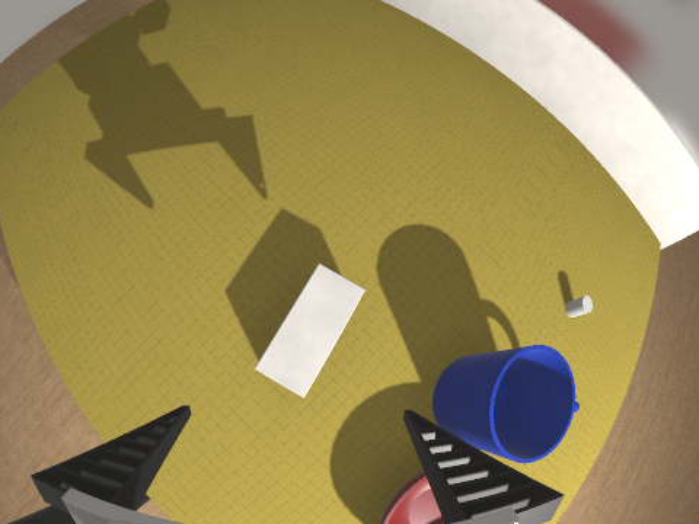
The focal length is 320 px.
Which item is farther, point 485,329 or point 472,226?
point 472,226

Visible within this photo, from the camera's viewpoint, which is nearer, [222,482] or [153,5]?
[222,482]

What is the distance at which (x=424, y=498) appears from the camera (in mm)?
226

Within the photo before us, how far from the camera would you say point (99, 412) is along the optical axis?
8.09 inches

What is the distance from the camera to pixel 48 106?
11.83 inches

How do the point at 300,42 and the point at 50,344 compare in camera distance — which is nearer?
the point at 50,344

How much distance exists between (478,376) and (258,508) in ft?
0.689

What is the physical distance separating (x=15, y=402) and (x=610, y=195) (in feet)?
6.945

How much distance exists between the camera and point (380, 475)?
0.763 feet

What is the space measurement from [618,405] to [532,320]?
0.202 metres

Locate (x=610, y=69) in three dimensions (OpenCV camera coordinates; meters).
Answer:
(0.394, -0.280, 0.299)

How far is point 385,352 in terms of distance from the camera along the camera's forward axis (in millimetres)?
269

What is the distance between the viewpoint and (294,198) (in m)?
0.303

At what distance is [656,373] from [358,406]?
236.4 centimetres

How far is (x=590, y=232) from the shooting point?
360mm

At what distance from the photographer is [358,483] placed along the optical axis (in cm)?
22.7

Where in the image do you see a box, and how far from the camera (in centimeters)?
(310,331), 21.5 centimeters

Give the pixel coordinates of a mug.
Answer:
(519, 403)

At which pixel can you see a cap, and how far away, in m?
(578, 306), 0.292 m

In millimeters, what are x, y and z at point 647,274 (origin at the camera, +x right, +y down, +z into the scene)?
(490, 20, 364)
